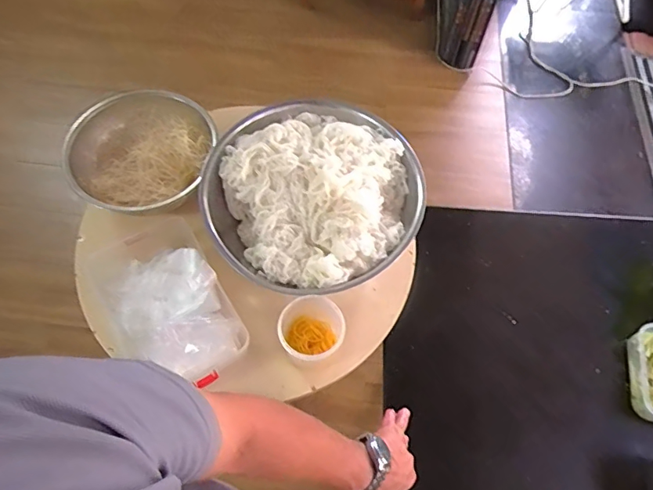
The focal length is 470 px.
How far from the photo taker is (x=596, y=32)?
2067 millimetres

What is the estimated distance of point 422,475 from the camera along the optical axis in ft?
2.392

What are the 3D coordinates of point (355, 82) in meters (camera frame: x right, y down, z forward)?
(0.122, -0.693, 2.016)

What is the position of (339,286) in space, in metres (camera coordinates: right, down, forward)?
(0.019, 0.062, 0.694)

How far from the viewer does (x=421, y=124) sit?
5.843ft

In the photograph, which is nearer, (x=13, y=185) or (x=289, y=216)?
(x=289, y=216)

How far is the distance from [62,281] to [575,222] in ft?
4.628

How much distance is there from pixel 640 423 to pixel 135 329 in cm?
78.4

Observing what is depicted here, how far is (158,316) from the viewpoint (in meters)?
0.713

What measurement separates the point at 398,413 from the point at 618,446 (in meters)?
0.338

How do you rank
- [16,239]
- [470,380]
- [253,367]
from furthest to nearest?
1. [16,239]
2. [470,380]
3. [253,367]

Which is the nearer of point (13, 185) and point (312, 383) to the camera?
point (312, 383)

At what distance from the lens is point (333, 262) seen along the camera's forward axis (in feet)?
2.298

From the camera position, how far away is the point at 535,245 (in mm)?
842

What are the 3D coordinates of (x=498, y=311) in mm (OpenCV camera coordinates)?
(300, 117, 824)

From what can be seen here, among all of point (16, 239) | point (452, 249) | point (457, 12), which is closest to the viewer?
point (452, 249)

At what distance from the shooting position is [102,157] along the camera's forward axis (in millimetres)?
811

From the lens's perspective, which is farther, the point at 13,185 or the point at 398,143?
the point at 13,185

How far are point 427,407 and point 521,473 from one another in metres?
0.166

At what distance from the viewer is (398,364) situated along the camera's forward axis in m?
0.781

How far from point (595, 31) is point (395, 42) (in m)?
0.910

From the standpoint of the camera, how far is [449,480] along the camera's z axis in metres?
0.725

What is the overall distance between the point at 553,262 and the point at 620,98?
130.7 cm
